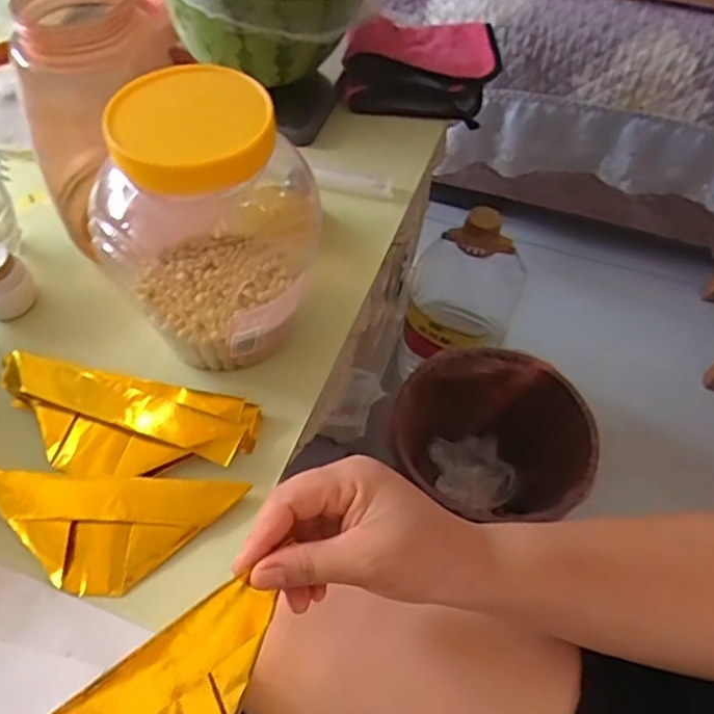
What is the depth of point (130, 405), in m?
0.440
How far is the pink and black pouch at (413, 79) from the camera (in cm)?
69.2
